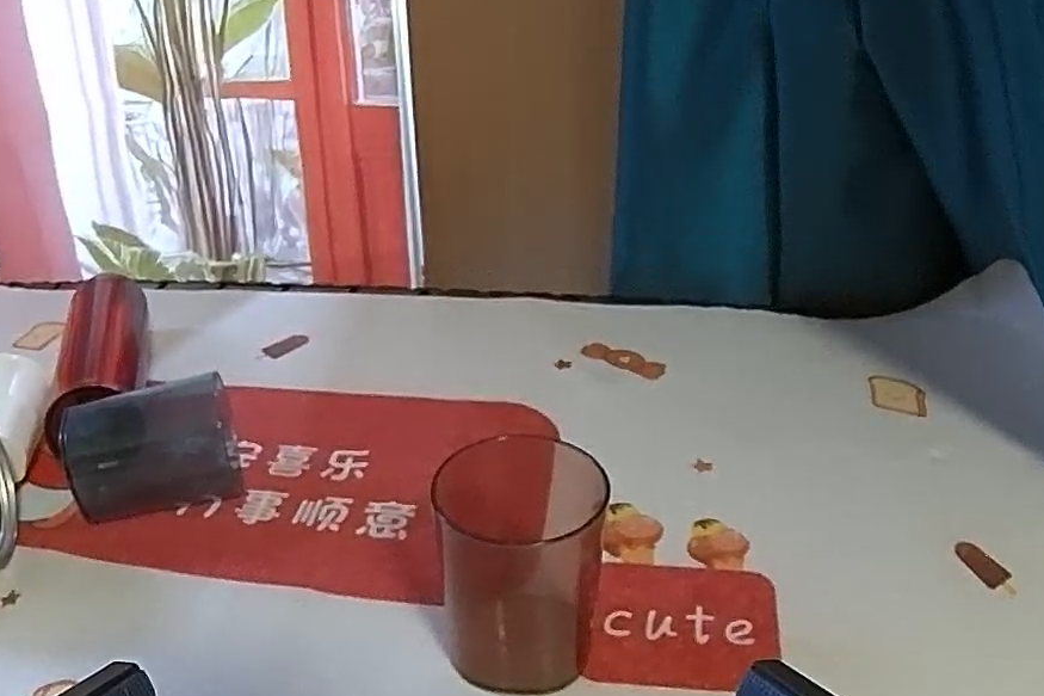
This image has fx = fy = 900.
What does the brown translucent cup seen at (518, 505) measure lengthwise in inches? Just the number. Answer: 4.2
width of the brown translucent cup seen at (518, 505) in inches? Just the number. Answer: 2.4
